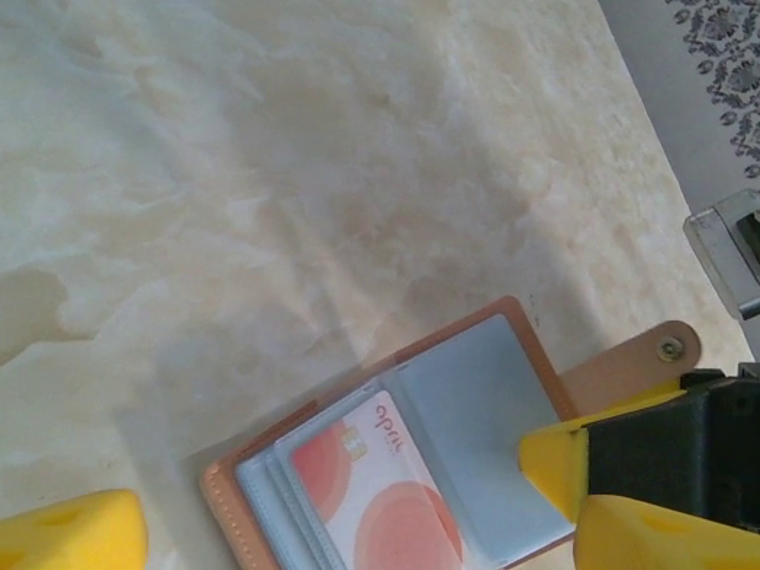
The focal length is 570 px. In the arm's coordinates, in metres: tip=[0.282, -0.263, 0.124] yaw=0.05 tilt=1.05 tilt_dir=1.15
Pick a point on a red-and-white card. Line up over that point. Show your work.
Red-and-white card: pixel (363, 475)
Where the gripper would land: (135, 543)
Offset right in the picture ≈ 0.077 m
Offset up in the picture ≈ 0.027 m
Picture right, in the arm's axes = (cos(yaw), sin(yaw)) = (cos(0.05), sin(0.05)) = (0.999, 0.050)
Picture up, in the arm's axes = (-sin(yaw), cos(yaw)) = (-0.050, 0.999)
Move = offset right × picture right + offset up × picture up = 0.077 × (0.999, 0.050) + 0.027 × (-0.050, 0.999) = (0.076, 0.031) m
New position = tip + move = (0.282, -0.263) + (0.076, 0.031) = (0.358, -0.232) m
Length of the move = √(0.076² + 0.031²) = 0.082 m
Already lined up (within 0.02 m)? 0.082 ≥ 0.02, so no
